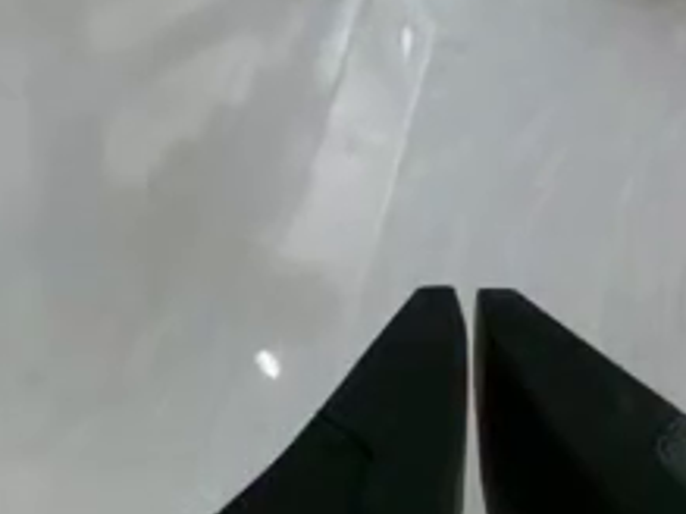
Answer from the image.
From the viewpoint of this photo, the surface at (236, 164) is 0.393 m away.
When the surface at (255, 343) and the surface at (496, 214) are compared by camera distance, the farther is the surface at (496, 214).
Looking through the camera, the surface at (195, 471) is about 0.307 m away.
